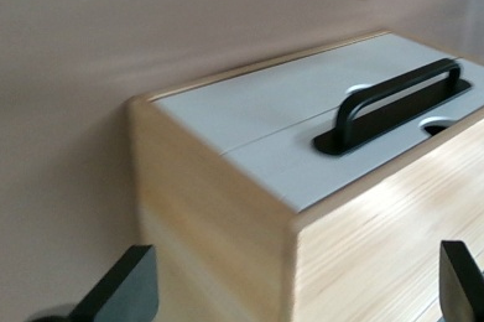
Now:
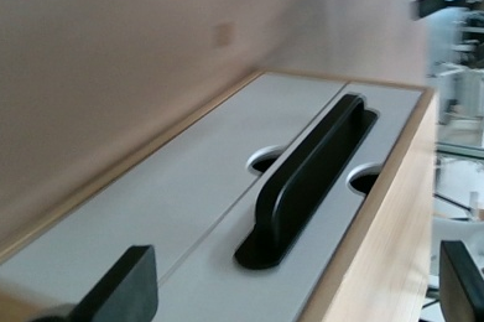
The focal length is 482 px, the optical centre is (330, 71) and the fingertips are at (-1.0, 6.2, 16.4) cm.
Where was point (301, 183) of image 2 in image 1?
[382, 112]
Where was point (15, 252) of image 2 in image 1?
[176, 94]
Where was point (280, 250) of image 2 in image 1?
[346, 148]
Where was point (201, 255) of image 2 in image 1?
[290, 133]
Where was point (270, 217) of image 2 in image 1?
[344, 121]
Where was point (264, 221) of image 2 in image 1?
[340, 124]
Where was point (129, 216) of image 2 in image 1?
[250, 96]
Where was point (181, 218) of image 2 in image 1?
[285, 108]
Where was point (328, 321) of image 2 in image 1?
[362, 201]
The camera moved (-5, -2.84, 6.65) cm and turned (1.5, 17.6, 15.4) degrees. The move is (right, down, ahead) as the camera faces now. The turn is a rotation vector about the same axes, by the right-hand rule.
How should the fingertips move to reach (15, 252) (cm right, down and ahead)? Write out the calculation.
In image 1: (176, 94)
Lens distortion: small
With the camera's turn undone = (176, 94) rotated by (-1.5, -17.6, -15.4) degrees = (6, 180)
Parallax in y = 180 − 252 = -72 px
Pixels from centre = 180 − 71 = 109 px
Depth = (focal length × move down − pixels from centre × move ahead) ÷ parallax = (482 × (-2.84) − 109 × 6.65) ÷ (-72) = (-1368.88 − 724.85) ÷ (-72) = -2093.73 ÷ (-72) = 29.1 cm
Right of the camera ≈ -19.3 cm
Down from the camera ≈ 11.1 cm
Offset = (right, down, depth) − fingertips = (-19.3, 11.1, 29.1) − (-1.0, 6.2, 16.4) = (-18.3, 4.9, 12.7) cm
Between the fingers? no
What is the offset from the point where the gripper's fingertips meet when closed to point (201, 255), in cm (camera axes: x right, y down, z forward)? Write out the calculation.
In image 1: (290, 133)
Lens distortion: small
With the camera's turn undone = (290, 133) rotated by (-1.5, -17.6, -15.4) degrees = (155, 181)
Parallax in y = 181 − 255 = -74 px
Pixels from centre = 181 − 71 = 110 px
Depth = (focal length × move down − pixels from centre × move ahead) ÷ parallax = (482 × (-2.84) − 110 × 6.65) ÷ (-74) = (-1368.88 − 731.5) ÷ (-74) = -2100.38 ÷ (-74) = 28.4 cm
Right of the camera ≈ -7.7 cm
Down from the camera ≈ 11.0 cm
Offset = (right, down, depth) − fingertips = (-7.7, 11.0, 28.4) − (-1.0, 6.2, 16.4) = (-6.7, 4.8, 12.0) cm
Between the fingers? no
